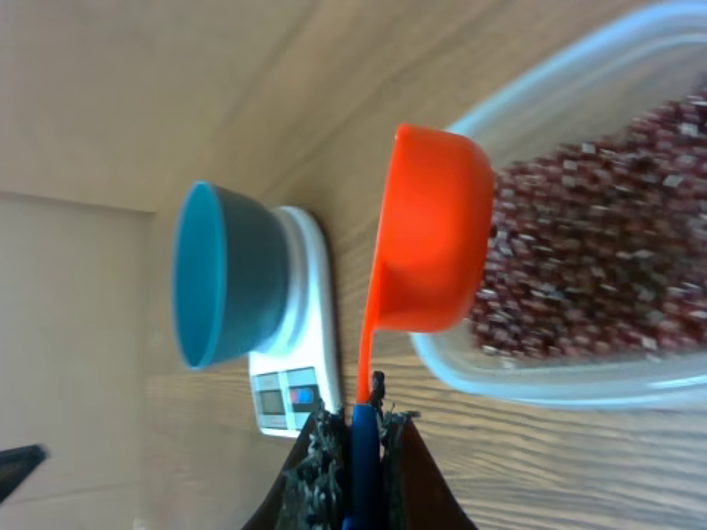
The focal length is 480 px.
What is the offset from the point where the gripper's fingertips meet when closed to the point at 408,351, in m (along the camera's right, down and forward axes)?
(0.035, 0.027, 0.245)

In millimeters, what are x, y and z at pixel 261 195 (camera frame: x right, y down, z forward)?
(-111, -86, 591)

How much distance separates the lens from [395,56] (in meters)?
0.38

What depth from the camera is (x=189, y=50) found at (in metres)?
0.58

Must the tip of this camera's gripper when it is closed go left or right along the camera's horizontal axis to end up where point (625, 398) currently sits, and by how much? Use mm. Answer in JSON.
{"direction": "right", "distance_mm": 81}

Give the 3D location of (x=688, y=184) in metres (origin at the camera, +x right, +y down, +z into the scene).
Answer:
(0.119, -0.029, 0.163)

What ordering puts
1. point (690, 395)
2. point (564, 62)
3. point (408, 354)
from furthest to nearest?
point (408, 354) > point (564, 62) > point (690, 395)

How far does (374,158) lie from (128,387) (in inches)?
38.41

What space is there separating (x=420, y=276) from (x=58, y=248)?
1158 millimetres

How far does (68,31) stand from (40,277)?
0.68 m

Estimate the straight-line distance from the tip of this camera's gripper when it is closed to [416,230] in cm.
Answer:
6.0

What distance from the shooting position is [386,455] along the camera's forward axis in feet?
0.25

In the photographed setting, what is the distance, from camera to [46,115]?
0.71 metres

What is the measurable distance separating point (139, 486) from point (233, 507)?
23.95 inches

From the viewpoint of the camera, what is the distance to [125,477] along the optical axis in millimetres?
1092

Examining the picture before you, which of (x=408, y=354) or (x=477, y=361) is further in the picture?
(x=408, y=354)

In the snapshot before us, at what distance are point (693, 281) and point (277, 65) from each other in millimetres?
528

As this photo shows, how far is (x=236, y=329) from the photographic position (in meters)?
0.39

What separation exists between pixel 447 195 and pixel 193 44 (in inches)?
21.51

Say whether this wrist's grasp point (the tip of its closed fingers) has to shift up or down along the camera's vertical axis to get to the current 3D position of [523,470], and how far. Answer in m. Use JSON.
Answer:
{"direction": "down", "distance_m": 0.077}

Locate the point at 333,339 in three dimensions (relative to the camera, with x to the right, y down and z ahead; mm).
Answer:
(-16, 64, 414)

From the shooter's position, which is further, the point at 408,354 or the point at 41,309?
the point at 41,309

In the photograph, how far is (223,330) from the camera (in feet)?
1.24

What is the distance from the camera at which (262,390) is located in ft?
1.64

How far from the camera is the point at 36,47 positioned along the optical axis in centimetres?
57.0

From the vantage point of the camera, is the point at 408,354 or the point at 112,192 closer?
the point at 408,354

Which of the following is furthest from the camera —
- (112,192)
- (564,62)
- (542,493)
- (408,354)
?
(112,192)
